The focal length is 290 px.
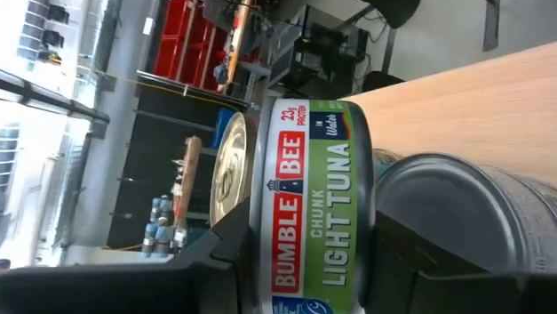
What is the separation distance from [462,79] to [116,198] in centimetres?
487.5

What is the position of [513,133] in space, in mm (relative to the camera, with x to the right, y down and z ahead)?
(154, -15, 185)

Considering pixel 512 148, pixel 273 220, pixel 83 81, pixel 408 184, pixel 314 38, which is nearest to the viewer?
pixel 273 220

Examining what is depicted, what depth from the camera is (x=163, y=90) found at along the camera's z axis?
4.232 m

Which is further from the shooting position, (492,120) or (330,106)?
(492,120)

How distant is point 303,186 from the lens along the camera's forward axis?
0.241ft

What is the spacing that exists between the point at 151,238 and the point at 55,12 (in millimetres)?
2898

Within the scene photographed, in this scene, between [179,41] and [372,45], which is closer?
[372,45]

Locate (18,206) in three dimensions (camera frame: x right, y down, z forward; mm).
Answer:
(-3180, 608, 3500)

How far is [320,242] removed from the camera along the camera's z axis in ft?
0.234

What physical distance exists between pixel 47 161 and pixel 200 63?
95.15 inches

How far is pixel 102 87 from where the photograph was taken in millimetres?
4120

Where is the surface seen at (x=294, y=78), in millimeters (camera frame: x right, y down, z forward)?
(120, -582, 2142)

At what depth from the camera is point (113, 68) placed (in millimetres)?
4009

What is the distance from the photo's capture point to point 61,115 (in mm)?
3772

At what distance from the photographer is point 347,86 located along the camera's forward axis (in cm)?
220.9

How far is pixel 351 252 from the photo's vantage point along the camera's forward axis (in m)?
0.072

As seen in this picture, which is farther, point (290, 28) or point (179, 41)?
point (179, 41)

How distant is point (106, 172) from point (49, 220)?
991mm

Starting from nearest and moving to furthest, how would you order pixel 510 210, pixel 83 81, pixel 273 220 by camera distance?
pixel 273 220
pixel 510 210
pixel 83 81

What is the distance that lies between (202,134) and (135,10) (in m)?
1.925

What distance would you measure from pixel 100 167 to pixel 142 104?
1133mm

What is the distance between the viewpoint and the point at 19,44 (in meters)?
2.983
